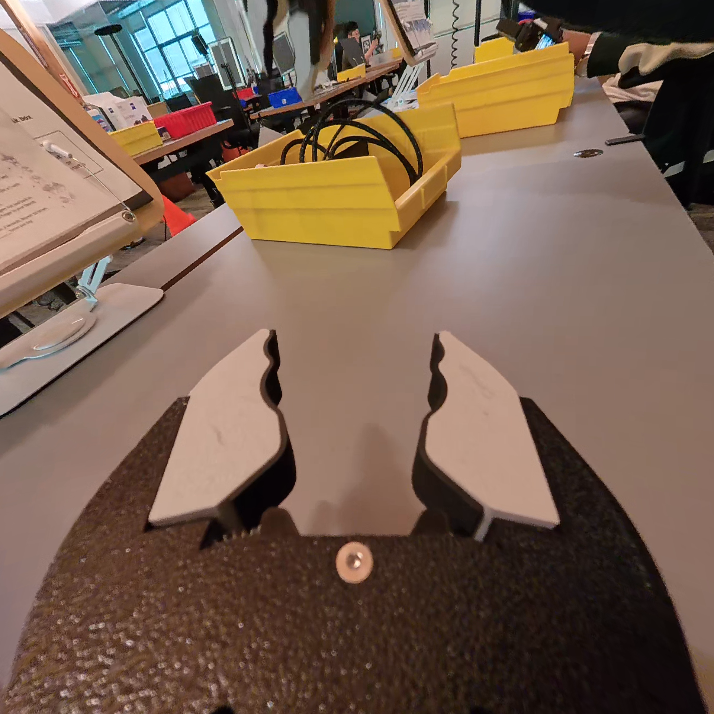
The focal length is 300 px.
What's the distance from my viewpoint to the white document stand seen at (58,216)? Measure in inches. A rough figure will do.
Approx. 11 in.
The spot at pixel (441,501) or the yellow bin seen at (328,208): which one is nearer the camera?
The spot at pixel (441,501).
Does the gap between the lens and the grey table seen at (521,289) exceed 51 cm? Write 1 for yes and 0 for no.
0
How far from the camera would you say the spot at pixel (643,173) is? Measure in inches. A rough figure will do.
Approx. 14 in.
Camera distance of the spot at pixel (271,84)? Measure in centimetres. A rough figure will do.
Approx. 378 cm.
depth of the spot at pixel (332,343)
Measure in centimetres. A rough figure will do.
Approx. 27 cm.
